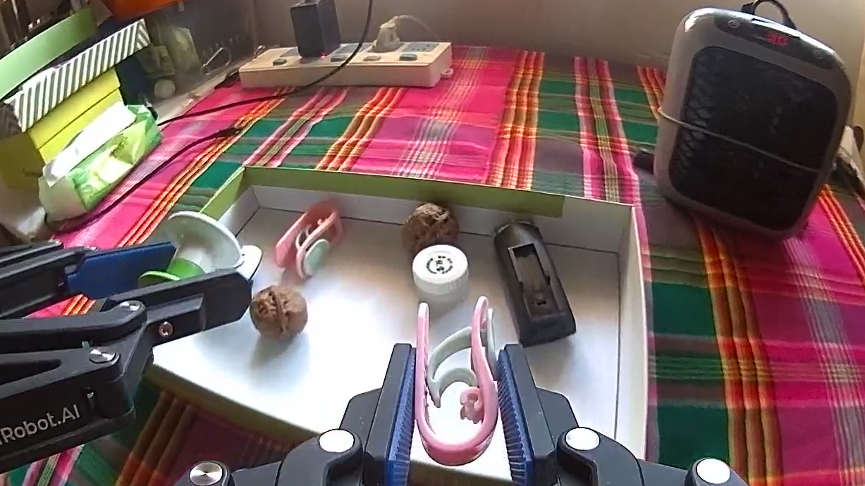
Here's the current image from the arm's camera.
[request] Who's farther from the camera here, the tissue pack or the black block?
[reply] tissue pack
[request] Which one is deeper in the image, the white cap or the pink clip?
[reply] white cap
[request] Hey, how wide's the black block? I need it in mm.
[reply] 24
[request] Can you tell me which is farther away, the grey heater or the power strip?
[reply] power strip
